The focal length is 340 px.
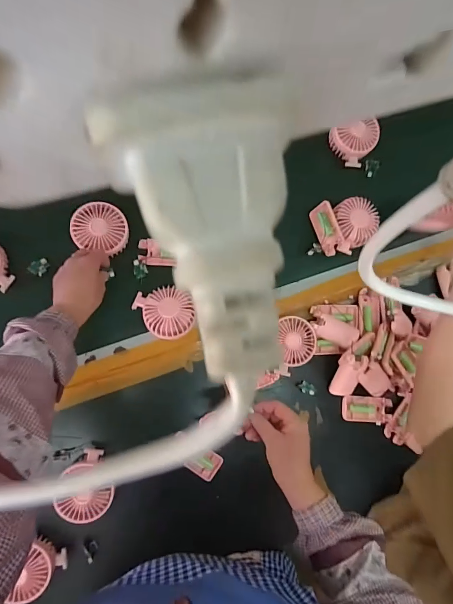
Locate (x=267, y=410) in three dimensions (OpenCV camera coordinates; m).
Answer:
(0.057, 0.150, 0.455)

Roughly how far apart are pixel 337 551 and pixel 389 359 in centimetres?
35.7

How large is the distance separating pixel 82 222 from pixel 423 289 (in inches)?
27.34

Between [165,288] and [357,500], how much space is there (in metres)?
0.581

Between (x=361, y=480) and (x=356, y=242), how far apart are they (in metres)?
0.487

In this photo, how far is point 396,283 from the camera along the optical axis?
680 millimetres

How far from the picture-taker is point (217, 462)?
1.872ft

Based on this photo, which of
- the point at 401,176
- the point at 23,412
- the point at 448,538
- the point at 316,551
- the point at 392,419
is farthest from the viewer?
the point at 401,176

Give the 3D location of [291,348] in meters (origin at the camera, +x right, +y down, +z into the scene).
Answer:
(0.113, 0.082, 0.591)

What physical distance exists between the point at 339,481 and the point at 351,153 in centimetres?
67.1

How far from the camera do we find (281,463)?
1.373 feet

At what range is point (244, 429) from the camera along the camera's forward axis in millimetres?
460

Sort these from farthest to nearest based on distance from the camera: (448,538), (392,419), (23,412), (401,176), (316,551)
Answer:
(401,176) > (392,419) > (448,538) > (316,551) > (23,412)

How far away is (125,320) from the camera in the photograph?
28.84 inches

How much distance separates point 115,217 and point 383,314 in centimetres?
52.4

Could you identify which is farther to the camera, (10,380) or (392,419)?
(392,419)

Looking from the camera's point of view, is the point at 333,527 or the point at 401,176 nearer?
the point at 333,527

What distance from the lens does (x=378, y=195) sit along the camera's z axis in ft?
2.358

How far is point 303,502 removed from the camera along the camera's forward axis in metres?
0.393

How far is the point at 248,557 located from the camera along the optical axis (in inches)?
20.54

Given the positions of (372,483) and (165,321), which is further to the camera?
(372,483)

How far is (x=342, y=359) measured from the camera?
0.589 meters

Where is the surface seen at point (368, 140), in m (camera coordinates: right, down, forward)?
(0.271, -0.306, 0.679)
